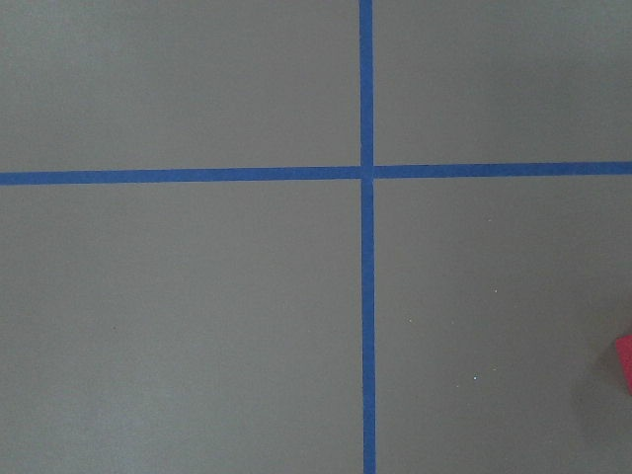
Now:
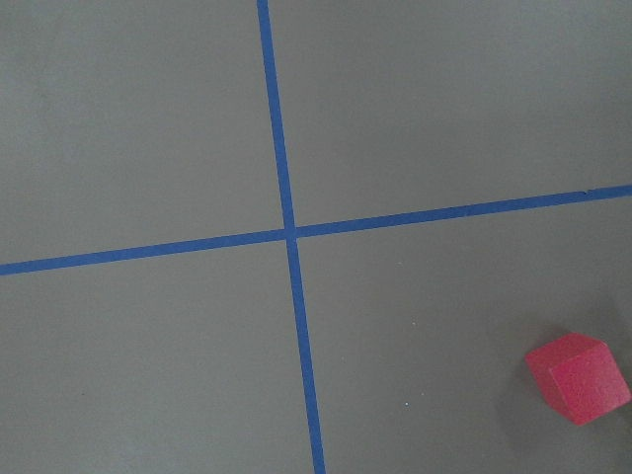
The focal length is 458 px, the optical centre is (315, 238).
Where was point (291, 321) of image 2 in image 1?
[357, 272]
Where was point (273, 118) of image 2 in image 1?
[361, 34]
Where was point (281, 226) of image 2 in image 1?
[358, 163]
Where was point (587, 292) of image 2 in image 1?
out of view
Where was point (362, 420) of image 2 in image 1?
[423, 389]
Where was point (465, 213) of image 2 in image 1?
[572, 171]
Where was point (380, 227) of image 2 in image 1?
[472, 177]
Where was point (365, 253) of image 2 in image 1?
[451, 205]
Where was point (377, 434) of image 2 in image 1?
[437, 406]
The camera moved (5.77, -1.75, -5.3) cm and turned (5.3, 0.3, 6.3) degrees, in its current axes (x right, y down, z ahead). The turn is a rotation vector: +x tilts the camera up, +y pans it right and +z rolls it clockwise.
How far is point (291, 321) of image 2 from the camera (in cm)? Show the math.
Same point in image 1: (357, 272)
Lens distortion: small
With the camera's turn undone = (357, 272) rotated by (-5.3, -0.3, -6.3) degrees = (361, 310)
Disparity in x = 361 - 291 = 70 px
Pixels from centre = 361 - 315 = 46 px
Depth = (focal length * move right - pixels from centre * move ahead) / disparity = (458 * 5.77 - 46 * (-5.3)) / 70 = (2642.66 - (-243.8)) / 70 = 2886.46 / 70 = 41.2 cm
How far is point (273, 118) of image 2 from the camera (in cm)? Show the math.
Same point in image 1: (361, 34)
Lens distortion: small
With the camera's turn undone = (361, 34) rotated by (-5.3, -0.3, -6.3) degrees = (337, 79)
Disparity in x = 337 - 273 = 64 px
Pixels from centre = 337 - 315 = 22 px
Depth = (focal length * move right - pixels from centre * move ahead) / disparity = (458 * 5.77 - 22 * (-5.3)) / 64 = (2642.66 - (-116.6)) / 64 = 2759.26 / 64 = 43.1 cm
